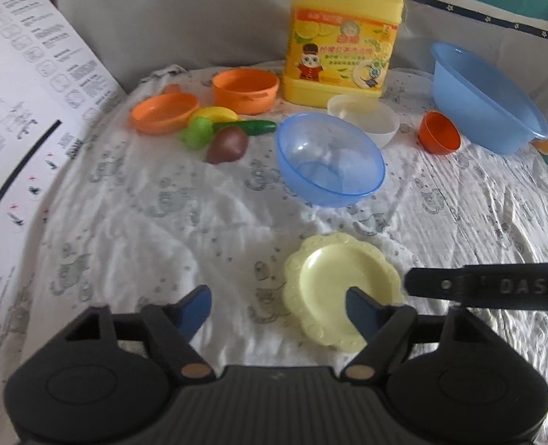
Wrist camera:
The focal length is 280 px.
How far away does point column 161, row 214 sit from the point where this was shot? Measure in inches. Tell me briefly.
From where the picture was taken, point column 161, row 214 is about 9.8 in away.
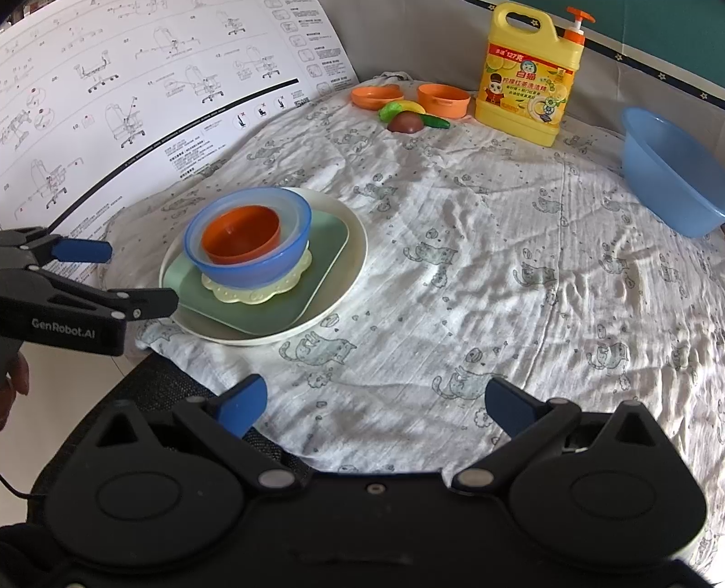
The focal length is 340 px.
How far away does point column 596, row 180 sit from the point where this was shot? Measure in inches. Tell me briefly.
From where the picture was taken, point column 596, row 180 is about 16.1 in away.
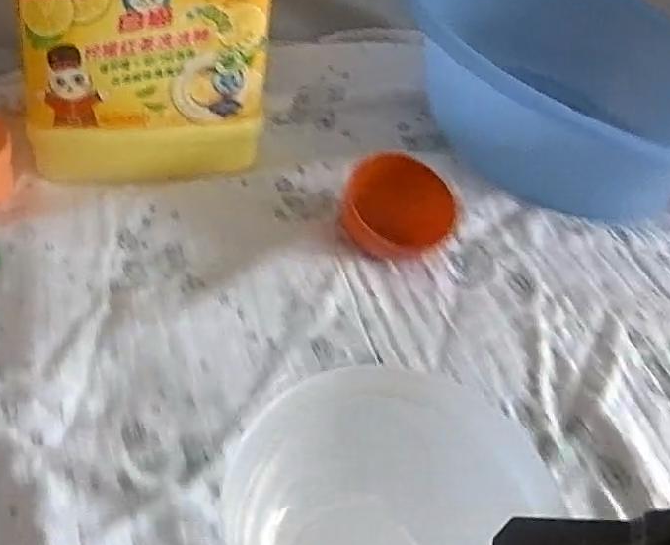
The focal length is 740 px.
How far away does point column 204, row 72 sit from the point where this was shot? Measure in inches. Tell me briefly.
From where the picture was taken, point column 204, row 72 is about 16.6 in away.
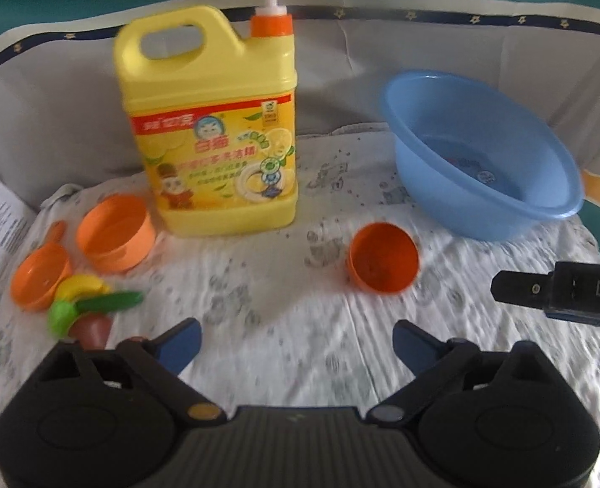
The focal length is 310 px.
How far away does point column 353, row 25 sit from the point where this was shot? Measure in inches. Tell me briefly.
From where the picture was taken, point column 353, row 25 is about 13.0 in away.
